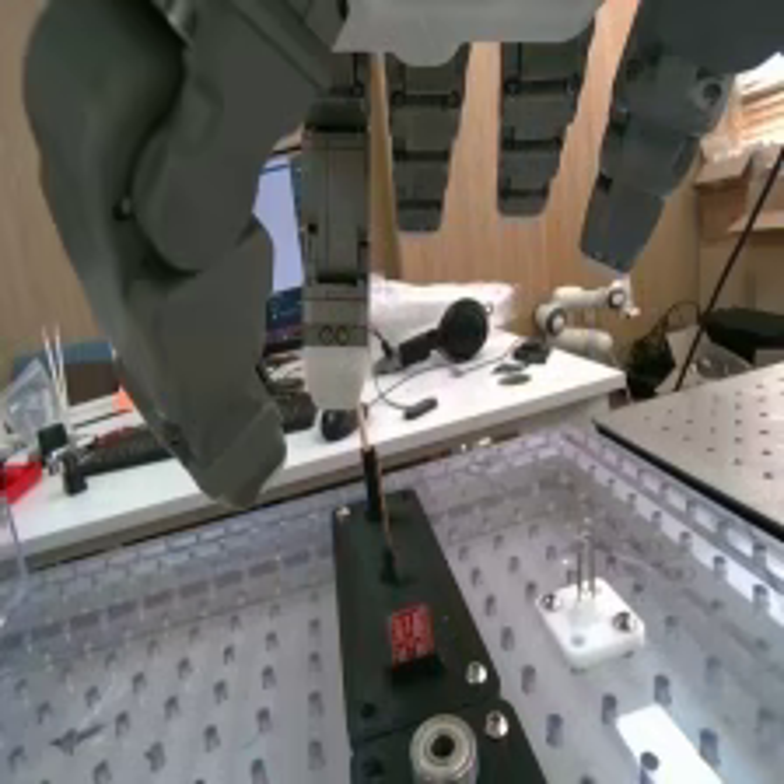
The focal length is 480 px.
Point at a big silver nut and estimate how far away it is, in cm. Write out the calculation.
Location: (446, 750)
Edges: (411, 749), (477, 749)
Apparent size = 477 - 411 = 66 px
Actual size ≈ 2.3 cm
Depth = focal length × actual size / apparent size = 480 × 2.3 / 66 = 16.7 cm
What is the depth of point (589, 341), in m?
2.551
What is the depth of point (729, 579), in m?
0.246
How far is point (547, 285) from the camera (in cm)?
267.3
